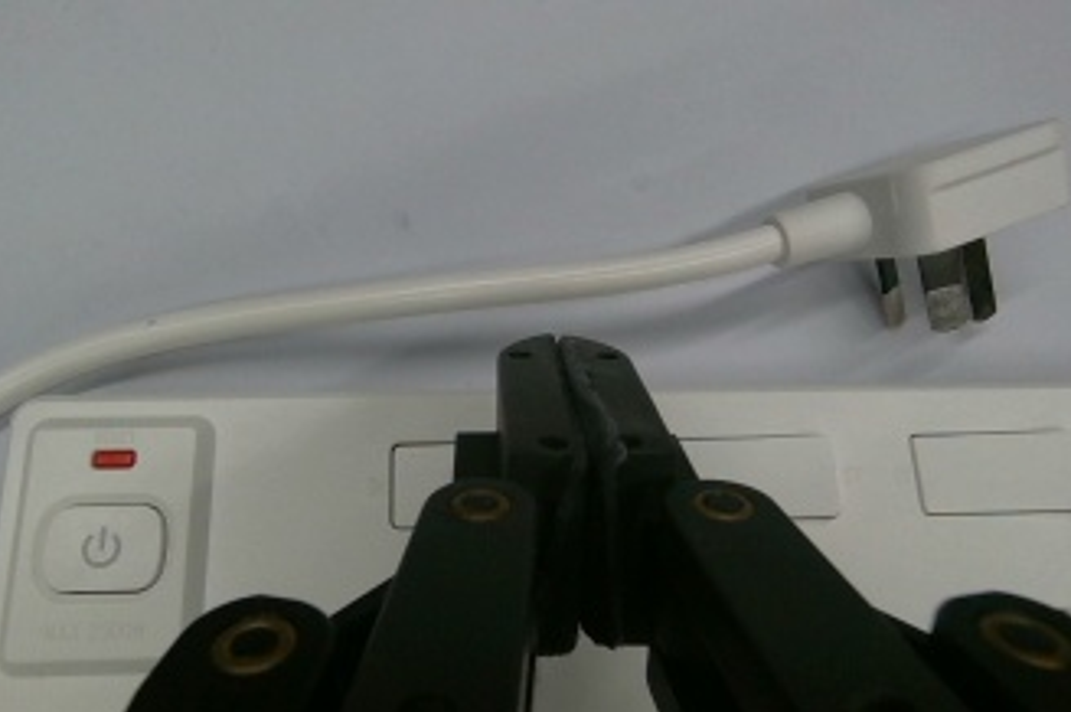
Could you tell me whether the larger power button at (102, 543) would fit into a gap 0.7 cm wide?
No
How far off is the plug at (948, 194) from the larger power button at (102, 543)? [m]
0.151 m
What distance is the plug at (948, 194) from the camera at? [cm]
12.3 cm
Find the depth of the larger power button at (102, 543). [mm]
108 mm
